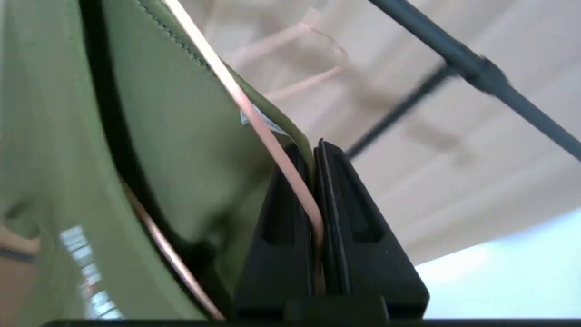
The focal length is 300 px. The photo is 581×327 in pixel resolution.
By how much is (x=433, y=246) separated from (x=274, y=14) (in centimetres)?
100.3

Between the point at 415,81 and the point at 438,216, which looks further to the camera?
the point at 438,216

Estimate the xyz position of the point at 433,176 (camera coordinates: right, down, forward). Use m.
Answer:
(0.452, 0.039, 0.919)

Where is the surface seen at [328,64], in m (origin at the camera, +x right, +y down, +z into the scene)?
(0.086, -0.220, 0.644)

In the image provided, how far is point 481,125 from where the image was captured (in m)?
0.751

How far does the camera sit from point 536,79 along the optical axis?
2.068 feet

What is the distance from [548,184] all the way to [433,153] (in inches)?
12.94

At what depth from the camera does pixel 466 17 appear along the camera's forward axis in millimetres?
538

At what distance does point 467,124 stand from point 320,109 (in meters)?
0.379

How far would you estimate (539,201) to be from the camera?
0.861 m

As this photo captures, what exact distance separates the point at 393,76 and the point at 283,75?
24.7 cm

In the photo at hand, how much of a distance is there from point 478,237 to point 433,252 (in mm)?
183

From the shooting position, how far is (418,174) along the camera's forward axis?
929 millimetres

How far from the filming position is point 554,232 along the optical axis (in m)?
0.852

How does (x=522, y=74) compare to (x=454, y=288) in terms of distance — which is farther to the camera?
(x=454, y=288)

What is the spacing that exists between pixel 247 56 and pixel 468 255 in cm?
98.6

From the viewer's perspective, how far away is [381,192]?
3.318 ft

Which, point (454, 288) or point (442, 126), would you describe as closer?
point (442, 126)

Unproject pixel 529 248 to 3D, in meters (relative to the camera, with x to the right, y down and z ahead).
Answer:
(0.737, 0.258, 0.891)

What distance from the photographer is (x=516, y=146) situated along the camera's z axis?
30.92 inches

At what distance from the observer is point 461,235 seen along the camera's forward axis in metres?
1.030
